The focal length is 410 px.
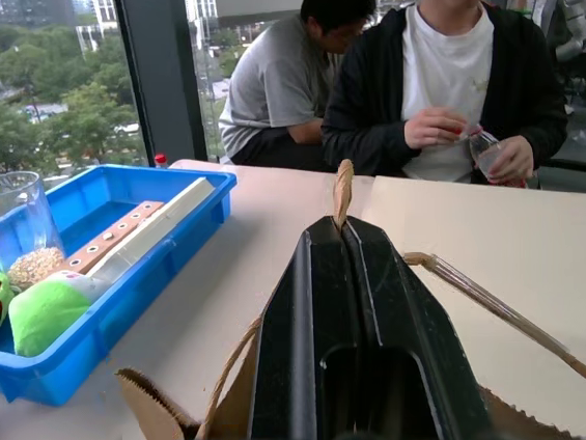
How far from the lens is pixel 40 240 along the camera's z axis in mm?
406

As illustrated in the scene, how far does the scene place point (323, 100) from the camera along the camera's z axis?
1138 millimetres

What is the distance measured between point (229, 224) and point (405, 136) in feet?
1.44

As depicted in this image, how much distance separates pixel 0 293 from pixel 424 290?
0.43 metres

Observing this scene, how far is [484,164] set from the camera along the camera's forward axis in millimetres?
796

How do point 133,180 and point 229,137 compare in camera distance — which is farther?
point 229,137

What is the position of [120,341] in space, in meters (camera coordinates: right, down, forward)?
(-0.153, 0.109, 0.370)

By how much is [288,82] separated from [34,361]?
0.88 metres

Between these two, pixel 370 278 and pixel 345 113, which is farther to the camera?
pixel 345 113

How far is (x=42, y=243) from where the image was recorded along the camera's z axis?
1.333 ft

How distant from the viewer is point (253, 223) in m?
0.54

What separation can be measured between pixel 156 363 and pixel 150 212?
0.719 ft

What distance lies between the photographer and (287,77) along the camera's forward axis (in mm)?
1025

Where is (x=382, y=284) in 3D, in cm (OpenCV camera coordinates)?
(1.5, 1.1, 6.8)

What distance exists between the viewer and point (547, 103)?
2.716 ft

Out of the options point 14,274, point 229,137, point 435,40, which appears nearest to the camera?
point 14,274

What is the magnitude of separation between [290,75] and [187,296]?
75.7 centimetres

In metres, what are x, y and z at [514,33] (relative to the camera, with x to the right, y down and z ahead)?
(0.458, -0.385, 0.815)

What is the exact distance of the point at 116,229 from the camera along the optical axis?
47.6 cm

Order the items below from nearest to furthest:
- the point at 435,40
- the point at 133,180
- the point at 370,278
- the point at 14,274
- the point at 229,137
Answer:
1. the point at 370,278
2. the point at 14,274
3. the point at 133,180
4. the point at 435,40
5. the point at 229,137

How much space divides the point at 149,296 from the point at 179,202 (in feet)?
0.37

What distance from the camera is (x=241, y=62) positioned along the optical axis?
1081 mm

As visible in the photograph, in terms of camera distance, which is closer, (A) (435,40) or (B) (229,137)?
(A) (435,40)
